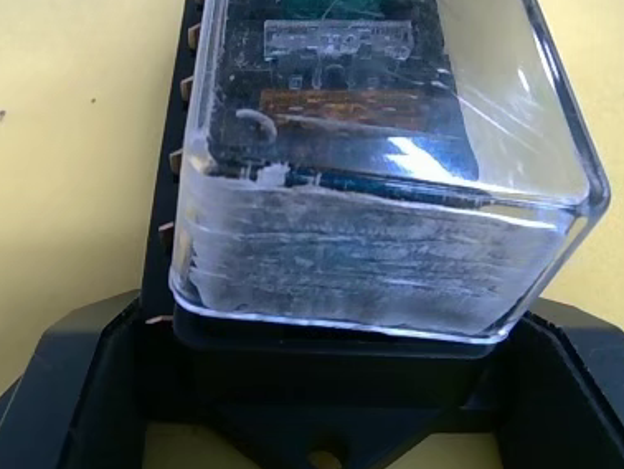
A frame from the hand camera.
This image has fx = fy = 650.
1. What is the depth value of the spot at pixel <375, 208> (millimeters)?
Maybe 69 mm.
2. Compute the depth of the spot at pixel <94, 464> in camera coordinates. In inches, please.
2.5 in or so.
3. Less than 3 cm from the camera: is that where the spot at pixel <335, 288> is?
Nope
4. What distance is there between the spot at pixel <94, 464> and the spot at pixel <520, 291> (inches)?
2.0 in
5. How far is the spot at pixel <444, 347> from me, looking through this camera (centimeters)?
About 7.5 cm from the camera.
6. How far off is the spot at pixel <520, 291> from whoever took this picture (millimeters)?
The spot at pixel <520, 291> sits about 77 mm away.
